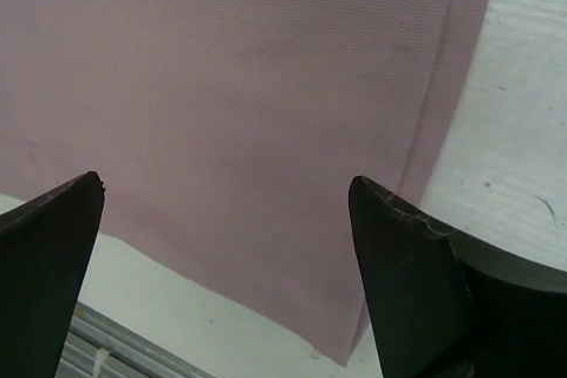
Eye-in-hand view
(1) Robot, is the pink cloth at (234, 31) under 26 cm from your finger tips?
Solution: Yep
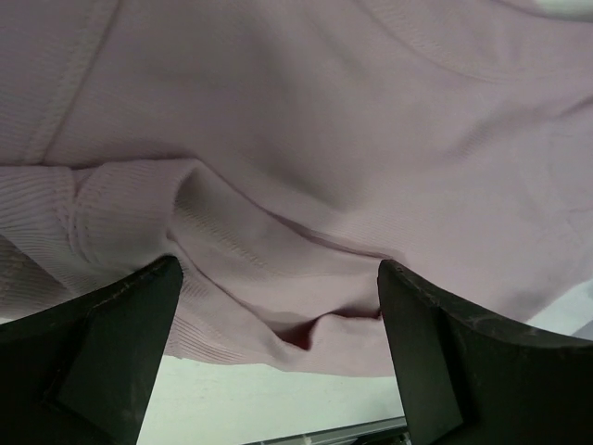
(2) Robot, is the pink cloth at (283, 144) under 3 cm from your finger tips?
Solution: Nope
